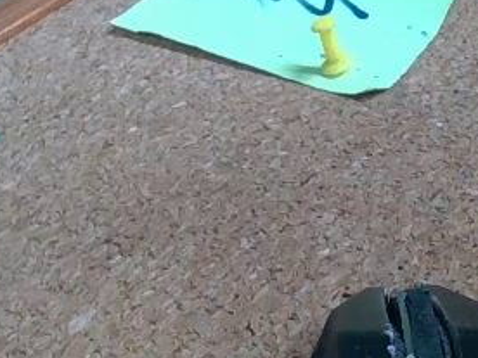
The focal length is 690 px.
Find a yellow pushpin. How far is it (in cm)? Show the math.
Location: (340, 61)
Opposite edges: (317, 21), (340, 75)
Size in pixels = √((340 − 317)² + (75 − 21)²) = 59 px
True size ≈ 1.3 cm
Distance from the camera = focal length × true size / size in pixels = 690 × 1.3 / 59 = 15.2 cm
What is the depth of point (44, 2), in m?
0.193
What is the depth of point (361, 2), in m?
0.180
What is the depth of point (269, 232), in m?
0.127
